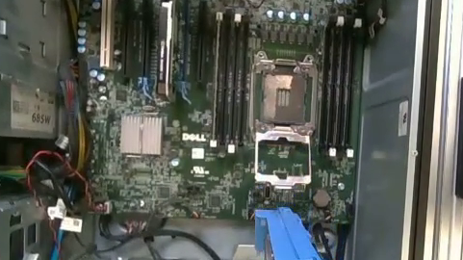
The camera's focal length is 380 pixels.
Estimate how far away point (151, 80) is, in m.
0.43
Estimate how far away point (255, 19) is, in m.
0.43
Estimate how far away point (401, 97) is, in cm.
34.4
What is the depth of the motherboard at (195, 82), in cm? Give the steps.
Real span ≈ 31.6 cm
Edges: (82, 78), (360, 89)
Span in pixels = √((360 - 82)² + (89 - 78)²) = 278 px
Distance = focal length · real span / span in pixels = 380 · 31.6 / 278 = 43.2 cm
